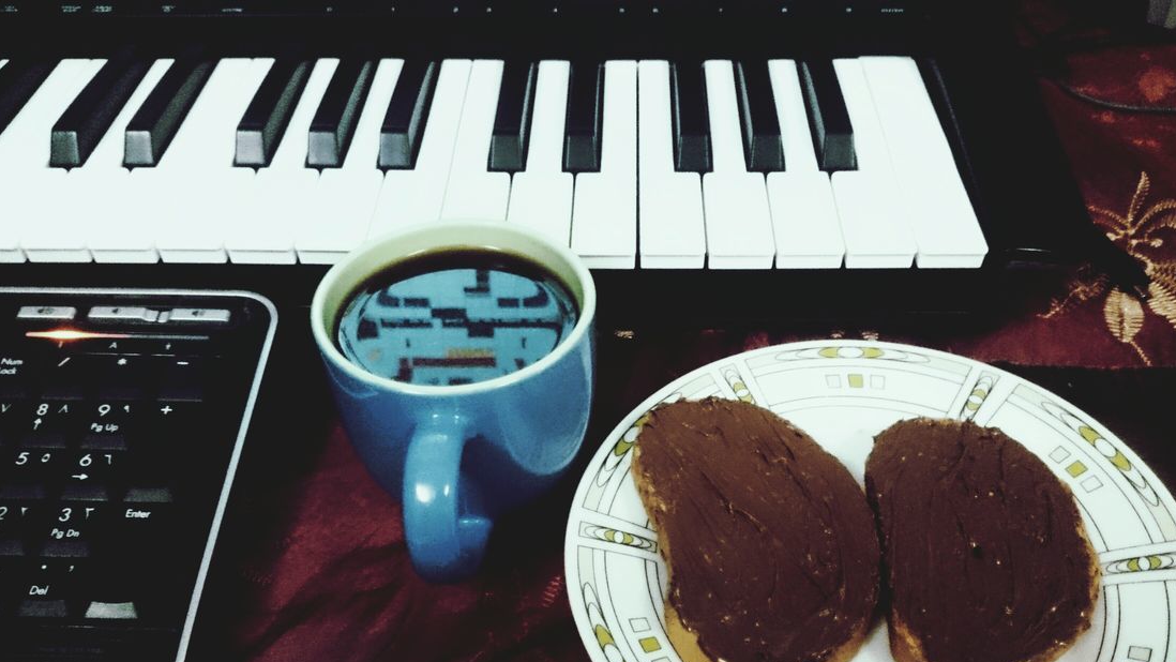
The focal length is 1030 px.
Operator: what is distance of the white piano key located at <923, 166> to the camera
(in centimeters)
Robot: 36.3 centimeters
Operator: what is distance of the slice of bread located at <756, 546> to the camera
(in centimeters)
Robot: 27.9 centimeters
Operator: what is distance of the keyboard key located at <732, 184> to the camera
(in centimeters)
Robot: 35.9 centimeters
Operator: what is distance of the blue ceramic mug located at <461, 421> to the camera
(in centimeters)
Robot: 26.5 centimeters
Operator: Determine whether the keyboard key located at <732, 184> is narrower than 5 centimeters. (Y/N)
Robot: Y
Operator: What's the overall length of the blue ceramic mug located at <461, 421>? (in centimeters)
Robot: 9.5 centimeters
